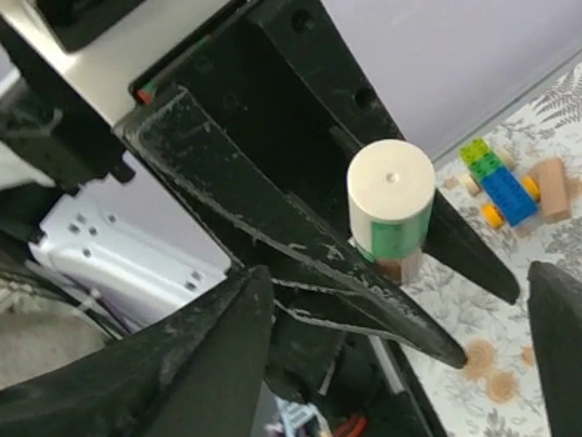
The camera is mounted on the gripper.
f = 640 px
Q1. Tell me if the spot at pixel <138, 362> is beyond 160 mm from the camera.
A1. no

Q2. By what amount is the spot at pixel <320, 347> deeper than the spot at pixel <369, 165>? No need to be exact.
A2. 361 mm

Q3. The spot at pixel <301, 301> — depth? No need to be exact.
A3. 239 mm

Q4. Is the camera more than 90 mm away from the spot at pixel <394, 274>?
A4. yes

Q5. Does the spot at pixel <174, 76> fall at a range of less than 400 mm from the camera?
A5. yes

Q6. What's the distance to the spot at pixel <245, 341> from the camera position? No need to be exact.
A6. 131 mm

